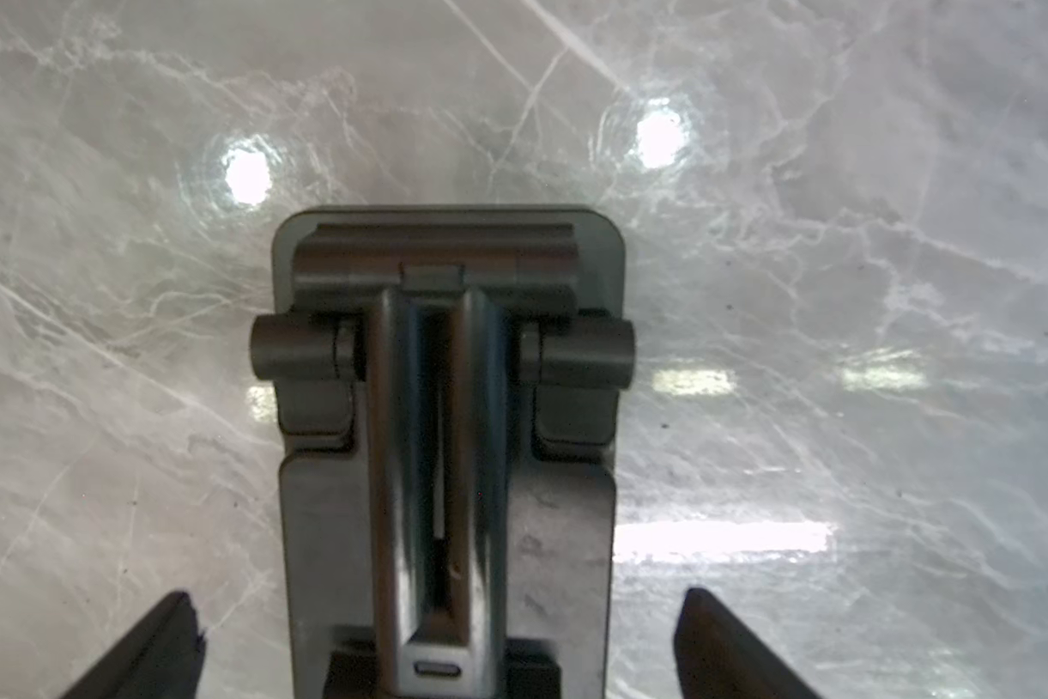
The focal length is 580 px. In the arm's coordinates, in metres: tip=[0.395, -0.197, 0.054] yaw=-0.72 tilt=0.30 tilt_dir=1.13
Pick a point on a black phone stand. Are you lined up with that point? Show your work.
Black phone stand: pixel (440, 483)
Going straight down, the gripper lands at: (444, 592)
Error right in the image ≈ -0.001 m
Error up in the image ≈ 0.016 m
Image right, in the arm's axes = (cos(yaw), sin(yaw)) = (cos(-0.72), sin(-0.72)) = (0.752, -0.659)
Image up, in the arm's axes = (-sin(yaw), cos(yaw)) = (0.659, 0.752)
Move = error right × image right + error up × image up = -0.001 × (0.752, -0.659) + 0.016 × (0.659, 0.752) = (0.010, 0.013) m
Target = tip + move = (0.395, -0.197) + (0.010, 0.013) = (0.405, -0.184) m
Length of the move = √(0.010² + 0.013²) = 0.016 m
Lined up (within 0.02 m)? 0.016 < 0.02, so yes
